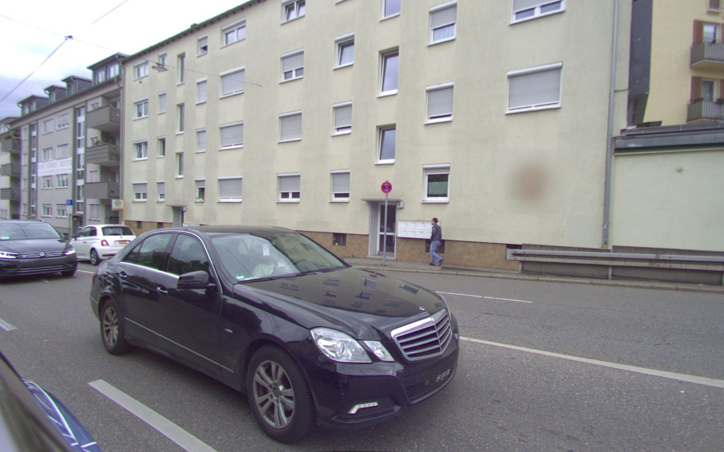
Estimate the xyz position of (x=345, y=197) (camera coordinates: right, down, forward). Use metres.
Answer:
(-0.45, -1.18, 16.53)

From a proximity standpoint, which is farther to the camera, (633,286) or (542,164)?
(542,164)

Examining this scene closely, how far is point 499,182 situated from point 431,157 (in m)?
2.67

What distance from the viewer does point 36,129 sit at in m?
40.7

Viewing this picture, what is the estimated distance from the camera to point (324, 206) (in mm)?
17033

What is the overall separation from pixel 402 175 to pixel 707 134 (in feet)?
29.0

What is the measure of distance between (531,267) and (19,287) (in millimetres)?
12823

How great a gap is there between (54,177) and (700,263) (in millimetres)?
47350

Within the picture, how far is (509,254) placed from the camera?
10.7m

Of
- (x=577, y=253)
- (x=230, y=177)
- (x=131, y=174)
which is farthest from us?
(x=131, y=174)

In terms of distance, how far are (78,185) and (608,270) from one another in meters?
39.9

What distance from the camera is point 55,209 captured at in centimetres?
3678

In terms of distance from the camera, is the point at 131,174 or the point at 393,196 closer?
the point at 393,196

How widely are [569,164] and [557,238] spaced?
2236mm

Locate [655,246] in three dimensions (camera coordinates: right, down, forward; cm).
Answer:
(705, 49, 889)

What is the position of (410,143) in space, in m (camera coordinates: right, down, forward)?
(2.10, -3.05, 14.58)

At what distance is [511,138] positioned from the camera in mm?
12415

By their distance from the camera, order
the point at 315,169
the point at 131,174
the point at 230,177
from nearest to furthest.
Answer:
the point at 315,169 → the point at 230,177 → the point at 131,174

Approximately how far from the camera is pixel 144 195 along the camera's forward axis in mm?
27632

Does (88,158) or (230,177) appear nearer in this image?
(230,177)

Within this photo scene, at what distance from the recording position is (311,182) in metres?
17.5

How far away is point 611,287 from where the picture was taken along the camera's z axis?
27.4 feet

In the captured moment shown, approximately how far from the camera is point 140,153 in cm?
2823
